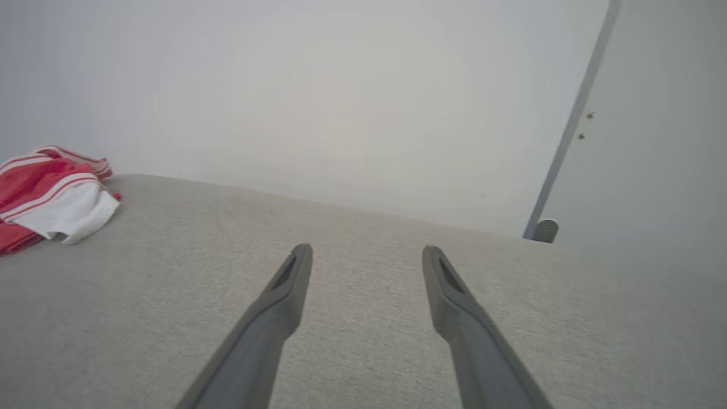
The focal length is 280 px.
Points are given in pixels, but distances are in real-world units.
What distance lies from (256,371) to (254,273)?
0.772ft

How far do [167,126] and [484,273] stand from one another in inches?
31.01

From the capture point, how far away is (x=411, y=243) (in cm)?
33.6

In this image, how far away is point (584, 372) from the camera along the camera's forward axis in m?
0.202

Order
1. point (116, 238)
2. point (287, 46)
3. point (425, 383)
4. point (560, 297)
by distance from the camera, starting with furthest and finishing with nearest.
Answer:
point (287, 46), point (116, 238), point (560, 297), point (425, 383)

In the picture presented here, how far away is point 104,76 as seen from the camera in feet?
2.261

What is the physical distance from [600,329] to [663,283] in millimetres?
135

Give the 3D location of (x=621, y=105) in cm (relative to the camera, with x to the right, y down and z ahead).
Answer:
(43.0, -16.3, 44.6)

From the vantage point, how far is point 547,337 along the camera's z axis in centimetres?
22.8

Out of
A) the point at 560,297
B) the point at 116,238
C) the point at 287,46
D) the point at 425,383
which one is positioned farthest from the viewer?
the point at 287,46

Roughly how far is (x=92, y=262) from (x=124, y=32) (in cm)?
59.5

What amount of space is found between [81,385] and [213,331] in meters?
0.093

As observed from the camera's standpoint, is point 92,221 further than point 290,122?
No

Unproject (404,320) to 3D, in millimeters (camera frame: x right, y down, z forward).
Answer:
(37, 99, 240)

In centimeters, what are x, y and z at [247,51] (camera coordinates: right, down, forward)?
(-22.2, -30.2, 54.9)

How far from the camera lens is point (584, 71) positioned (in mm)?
415

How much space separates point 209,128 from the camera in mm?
671

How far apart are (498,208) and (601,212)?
196 millimetres

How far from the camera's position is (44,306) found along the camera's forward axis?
0.250 metres

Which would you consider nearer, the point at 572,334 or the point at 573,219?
the point at 572,334

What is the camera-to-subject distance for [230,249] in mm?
320

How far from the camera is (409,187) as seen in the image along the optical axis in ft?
1.954

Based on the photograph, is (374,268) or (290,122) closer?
(374,268)
